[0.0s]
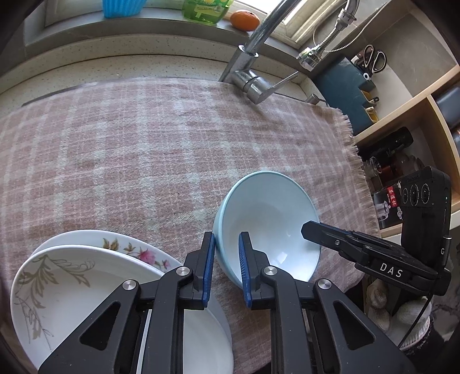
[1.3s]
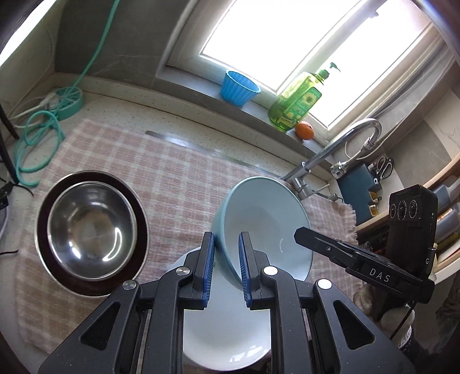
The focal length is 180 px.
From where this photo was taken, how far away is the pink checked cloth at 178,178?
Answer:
12.3 inches
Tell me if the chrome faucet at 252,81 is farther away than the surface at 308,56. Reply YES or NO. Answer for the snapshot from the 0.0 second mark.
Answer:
NO
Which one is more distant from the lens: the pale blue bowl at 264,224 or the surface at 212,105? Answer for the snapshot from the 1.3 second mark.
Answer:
the surface at 212,105
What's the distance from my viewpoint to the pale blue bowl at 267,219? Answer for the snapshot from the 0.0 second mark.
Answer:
6.8 inches
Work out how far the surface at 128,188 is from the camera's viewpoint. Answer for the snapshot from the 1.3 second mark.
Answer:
7.3 inches
